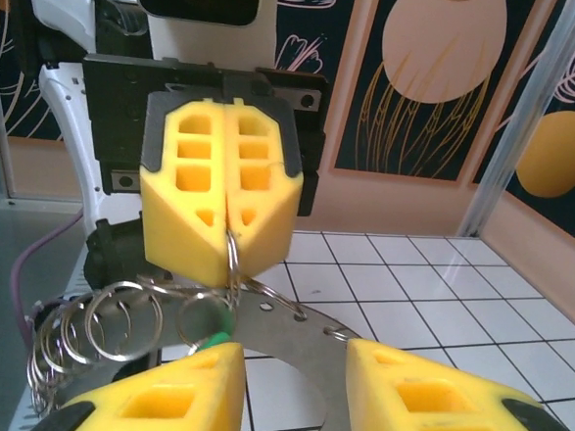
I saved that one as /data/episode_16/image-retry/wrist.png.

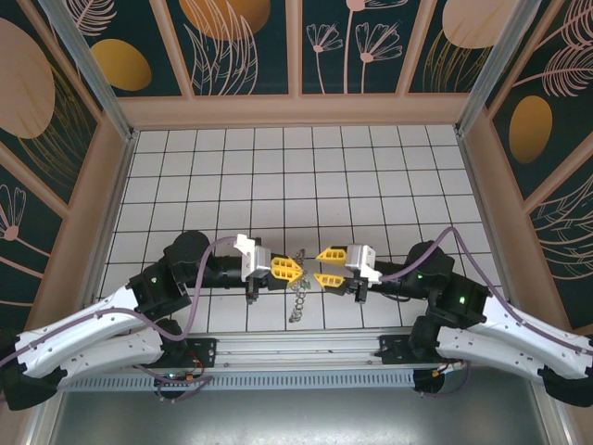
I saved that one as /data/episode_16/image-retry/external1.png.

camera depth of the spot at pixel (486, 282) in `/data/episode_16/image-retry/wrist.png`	74.8 centimetres.
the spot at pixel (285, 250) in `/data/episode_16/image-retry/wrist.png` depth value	13.0 centimetres.
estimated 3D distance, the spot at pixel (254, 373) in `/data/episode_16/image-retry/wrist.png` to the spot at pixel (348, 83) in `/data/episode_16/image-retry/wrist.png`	53.8 centimetres.
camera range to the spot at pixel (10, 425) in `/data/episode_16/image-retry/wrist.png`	36.8 centimetres.
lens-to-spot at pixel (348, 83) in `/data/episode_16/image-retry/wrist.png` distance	73.4 centimetres.
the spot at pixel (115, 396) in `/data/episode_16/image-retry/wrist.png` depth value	6.6 centimetres.
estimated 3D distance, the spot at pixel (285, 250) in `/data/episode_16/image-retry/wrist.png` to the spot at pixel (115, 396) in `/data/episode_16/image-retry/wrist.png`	7.3 centimetres.
